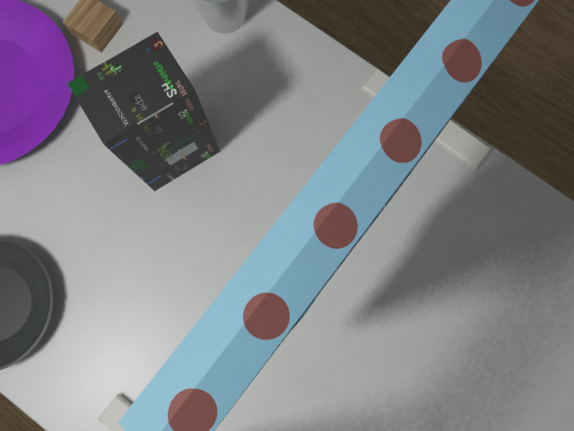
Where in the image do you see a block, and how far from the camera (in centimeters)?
(93,23), 59.6 centimeters

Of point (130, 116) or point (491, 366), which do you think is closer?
point (130, 116)

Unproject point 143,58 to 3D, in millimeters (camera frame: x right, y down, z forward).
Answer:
(-120, -131, 437)

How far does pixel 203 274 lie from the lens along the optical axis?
0.572 m

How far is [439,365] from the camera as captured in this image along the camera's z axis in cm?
55.5

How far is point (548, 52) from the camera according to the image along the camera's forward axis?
1394mm

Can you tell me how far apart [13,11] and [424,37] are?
0.603 m

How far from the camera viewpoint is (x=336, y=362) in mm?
555

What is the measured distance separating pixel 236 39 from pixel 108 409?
17.21 inches

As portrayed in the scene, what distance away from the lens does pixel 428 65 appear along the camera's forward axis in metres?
0.162

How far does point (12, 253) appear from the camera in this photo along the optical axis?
1.841ft

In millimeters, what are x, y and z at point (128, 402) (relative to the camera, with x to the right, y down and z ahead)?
(-165, 195, 543)

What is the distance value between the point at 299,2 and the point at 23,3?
3.094 feet

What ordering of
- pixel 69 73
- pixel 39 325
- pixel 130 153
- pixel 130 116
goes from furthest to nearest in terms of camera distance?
pixel 69 73 > pixel 39 325 > pixel 130 153 > pixel 130 116

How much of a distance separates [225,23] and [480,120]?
95.6 centimetres

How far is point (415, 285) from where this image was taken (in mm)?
570

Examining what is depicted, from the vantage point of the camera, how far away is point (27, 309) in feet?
1.840

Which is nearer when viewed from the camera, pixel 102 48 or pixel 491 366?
pixel 491 366
